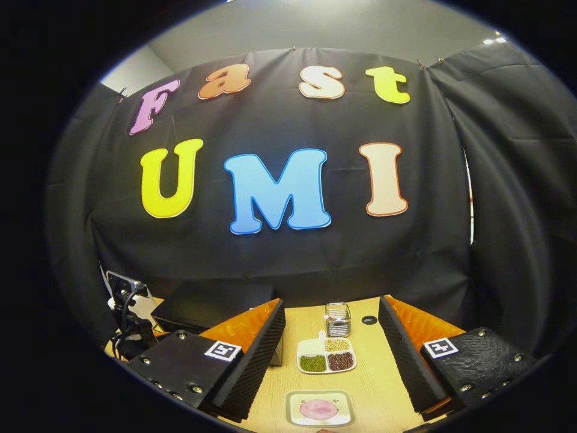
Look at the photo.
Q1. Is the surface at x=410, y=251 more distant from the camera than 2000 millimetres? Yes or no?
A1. no

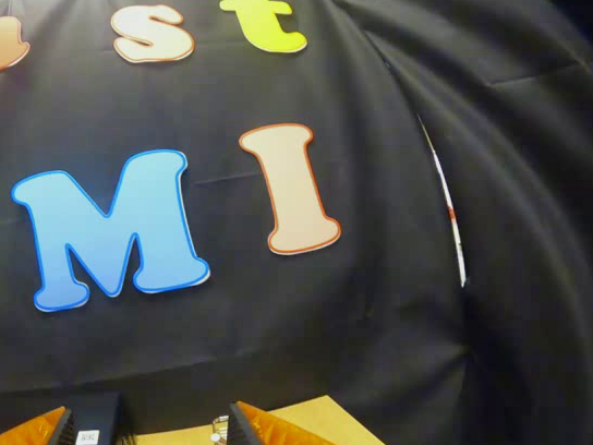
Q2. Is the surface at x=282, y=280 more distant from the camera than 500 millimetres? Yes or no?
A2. yes

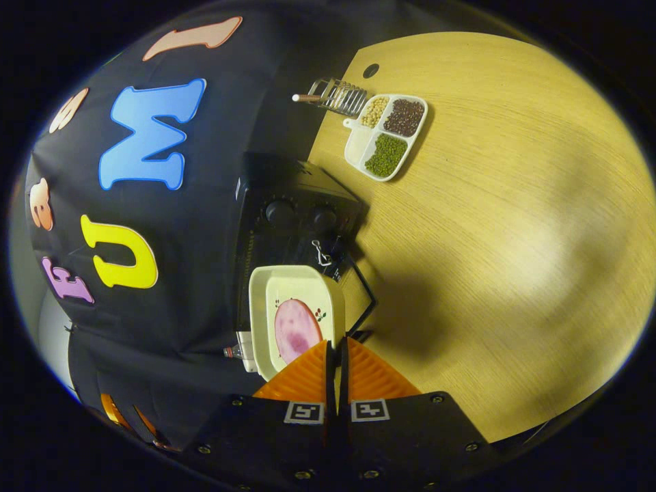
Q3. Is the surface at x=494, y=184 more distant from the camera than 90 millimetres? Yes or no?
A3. yes

